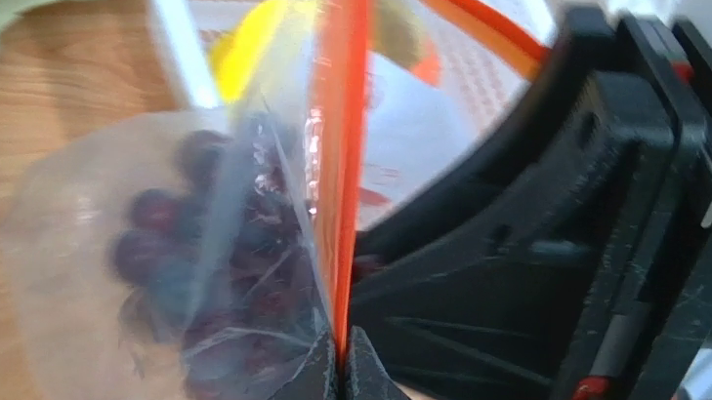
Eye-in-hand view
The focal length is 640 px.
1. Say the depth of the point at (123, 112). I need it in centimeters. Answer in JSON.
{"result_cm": 41.6}
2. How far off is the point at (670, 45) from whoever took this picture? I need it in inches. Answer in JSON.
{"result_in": 5.9}
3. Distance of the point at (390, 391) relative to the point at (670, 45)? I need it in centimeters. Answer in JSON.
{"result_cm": 10.5}
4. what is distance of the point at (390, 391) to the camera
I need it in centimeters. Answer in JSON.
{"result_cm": 10.2}
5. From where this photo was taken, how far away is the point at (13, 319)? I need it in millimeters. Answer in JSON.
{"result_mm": 329}
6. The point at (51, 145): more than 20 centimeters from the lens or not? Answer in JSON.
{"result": true}
